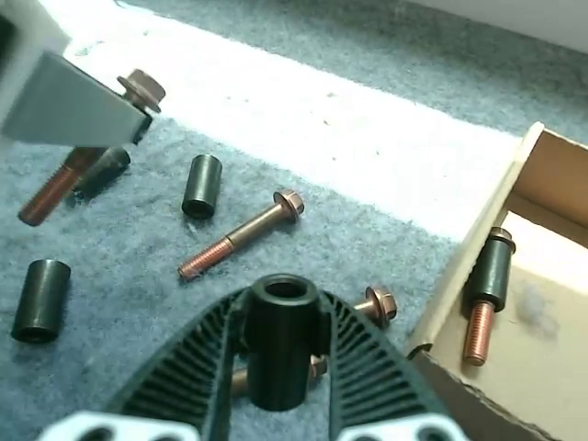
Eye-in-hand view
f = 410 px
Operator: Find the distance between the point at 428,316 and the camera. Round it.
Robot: About 17 centimetres from the camera.
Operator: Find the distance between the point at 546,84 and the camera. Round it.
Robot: About 34 centimetres from the camera.
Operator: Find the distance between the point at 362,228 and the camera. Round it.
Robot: About 24 centimetres from the camera.
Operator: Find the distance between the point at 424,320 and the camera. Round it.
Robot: About 18 centimetres from the camera.
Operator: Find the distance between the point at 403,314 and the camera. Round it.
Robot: About 21 centimetres from the camera.
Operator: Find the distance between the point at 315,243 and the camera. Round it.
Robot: About 23 centimetres from the camera.
